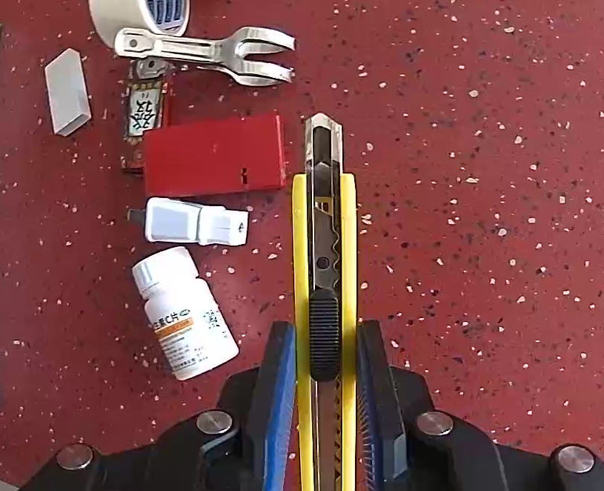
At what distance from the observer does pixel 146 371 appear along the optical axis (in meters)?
0.24

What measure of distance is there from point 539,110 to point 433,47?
0.06 m

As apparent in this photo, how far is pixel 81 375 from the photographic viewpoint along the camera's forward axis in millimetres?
253

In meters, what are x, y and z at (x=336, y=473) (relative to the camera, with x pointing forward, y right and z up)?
(0.127, 0.010, -0.070)

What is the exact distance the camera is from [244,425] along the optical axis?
0.08 metres

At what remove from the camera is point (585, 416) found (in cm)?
18.1

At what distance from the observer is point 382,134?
0.20 metres

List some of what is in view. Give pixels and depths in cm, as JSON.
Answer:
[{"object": "white charger", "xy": [194, 224], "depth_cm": 19.4}, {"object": "small pill bottle", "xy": [185, 315], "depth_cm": 19.6}, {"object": "yellow utility knife", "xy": [324, 304], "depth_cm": 11.9}, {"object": "white block", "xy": [68, 93], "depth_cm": 23.0}, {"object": "red box", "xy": [215, 156], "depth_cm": 20.5}, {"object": "metal wrench", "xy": [211, 53], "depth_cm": 19.3}]

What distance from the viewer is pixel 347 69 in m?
0.20

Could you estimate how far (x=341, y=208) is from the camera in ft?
0.39

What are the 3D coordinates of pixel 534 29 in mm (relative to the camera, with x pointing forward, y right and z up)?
(177, 109, 100)

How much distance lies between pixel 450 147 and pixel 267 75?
0.290 ft

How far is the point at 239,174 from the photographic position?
0.20m

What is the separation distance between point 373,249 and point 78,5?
0.787 ft

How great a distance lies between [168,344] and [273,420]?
0.435 ft

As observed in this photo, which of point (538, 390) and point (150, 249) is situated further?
point (150, 249)

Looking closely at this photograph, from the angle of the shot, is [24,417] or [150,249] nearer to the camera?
[150,249]

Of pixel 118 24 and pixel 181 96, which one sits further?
pixel 181 96
